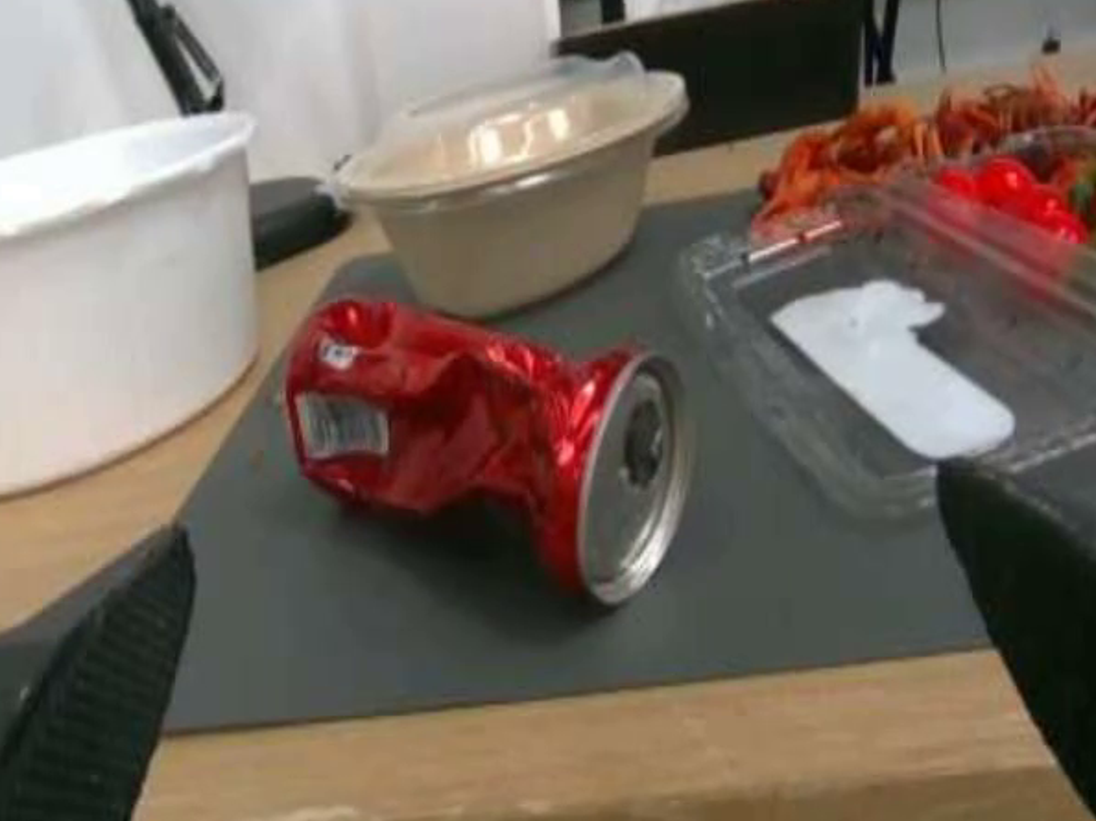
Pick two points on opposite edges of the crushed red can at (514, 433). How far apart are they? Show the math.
Actual size: about 13.1 cm
Opposite edges: (294, 347), (684, 499)
Apparent size = sqrt((684 - 294)^2 + (499 - 347)^2) = 419 px
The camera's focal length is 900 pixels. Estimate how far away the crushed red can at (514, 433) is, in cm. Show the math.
Depth = focal length * actual size / apparent size = 900 * 13.1 / 419 = 28.1 cm
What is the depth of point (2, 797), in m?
0.076
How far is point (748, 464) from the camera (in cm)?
28.8
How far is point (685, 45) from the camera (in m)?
0.659
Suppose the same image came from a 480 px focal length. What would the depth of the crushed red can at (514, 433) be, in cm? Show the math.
Depth = focal length * actual size / apparent size = 480 * 13.1 / 419 = 15.0 cm
